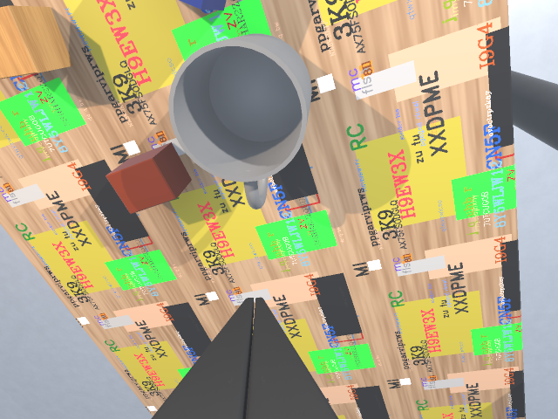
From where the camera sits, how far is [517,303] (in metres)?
0.360

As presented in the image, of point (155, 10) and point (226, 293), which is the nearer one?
point (155, 10)

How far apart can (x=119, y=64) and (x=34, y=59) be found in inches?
2.30

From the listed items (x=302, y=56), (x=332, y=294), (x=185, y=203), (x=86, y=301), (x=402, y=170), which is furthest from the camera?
(x=86, y=301)

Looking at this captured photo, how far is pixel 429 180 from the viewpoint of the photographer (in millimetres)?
308

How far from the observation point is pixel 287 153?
0.238 metres

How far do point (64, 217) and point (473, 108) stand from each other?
40.2 cm

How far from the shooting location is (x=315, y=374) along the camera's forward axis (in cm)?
44.8

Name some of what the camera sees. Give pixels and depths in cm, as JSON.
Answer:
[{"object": "mug", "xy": [241, 109], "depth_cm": 29.3}, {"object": "cube", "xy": [30, 42], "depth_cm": 25.4}, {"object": "block", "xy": [150, 178], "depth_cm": 29.1}]

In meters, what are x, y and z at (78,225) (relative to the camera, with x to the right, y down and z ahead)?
(-0.214, 0.017, 0.377)

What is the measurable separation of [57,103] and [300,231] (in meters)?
0.250

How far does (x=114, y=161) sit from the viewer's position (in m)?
0.335

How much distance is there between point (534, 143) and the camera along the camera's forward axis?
1.149m

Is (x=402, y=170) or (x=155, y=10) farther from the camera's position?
(x=402, y=170)

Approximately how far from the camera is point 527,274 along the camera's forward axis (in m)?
1.389

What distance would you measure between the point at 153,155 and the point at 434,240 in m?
0.267

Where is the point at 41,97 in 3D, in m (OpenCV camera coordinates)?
(-0.211, -0.099, 0.312)

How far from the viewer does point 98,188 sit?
351 millimetres
